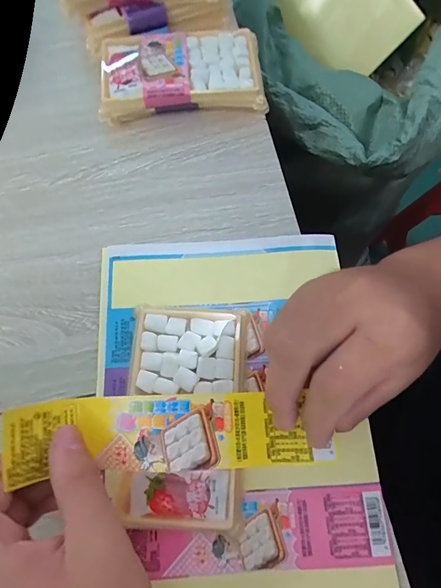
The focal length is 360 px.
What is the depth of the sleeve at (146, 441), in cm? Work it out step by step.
Edge pixels: (4, 483), (332, 449)
Actual span ≈ 16.9 cm
Span in pixels = √((332 - 4)² + (483 - 449)²) = 330 px
Depth = focal length × actual span / span in pixels = 360 × 16.9 / 330 = 18.4 cm
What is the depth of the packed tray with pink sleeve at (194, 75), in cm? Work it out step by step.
Edge pixels: (100, 80), (260, 70)
Actual span ≈ 13.6 cm
Span in pixels = √((260 - 100)² + (80 - 70)²) = 160 px
Depth = focal length × actual span / span in pixels = 360 × 13.6 / 160 = 30.6 cm
